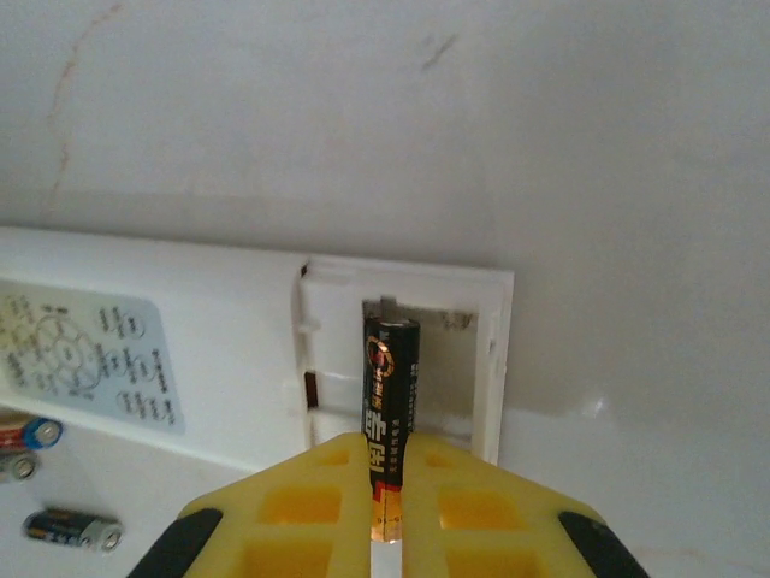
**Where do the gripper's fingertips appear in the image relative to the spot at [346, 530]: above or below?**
above

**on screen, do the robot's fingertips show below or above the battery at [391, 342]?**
below

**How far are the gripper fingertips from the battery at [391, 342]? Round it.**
about 3 cm

